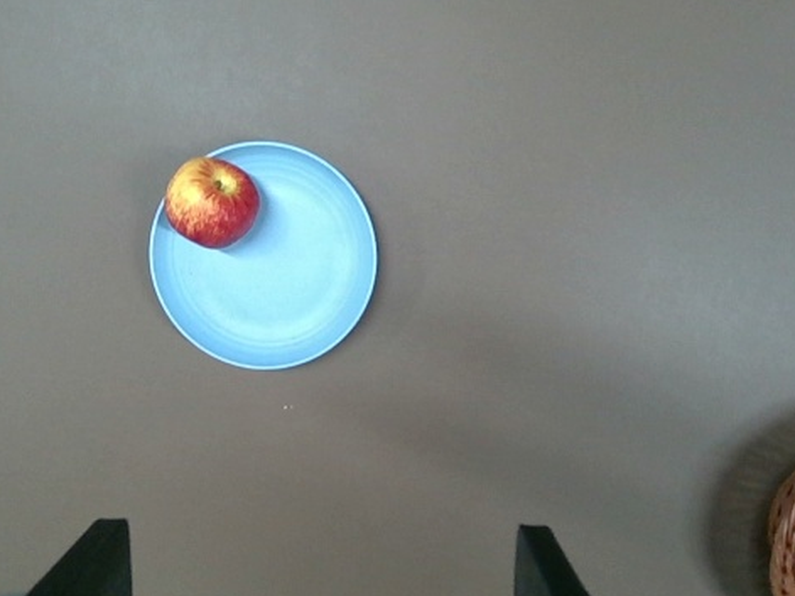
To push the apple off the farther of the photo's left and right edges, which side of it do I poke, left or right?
Left
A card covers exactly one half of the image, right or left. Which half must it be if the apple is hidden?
Left
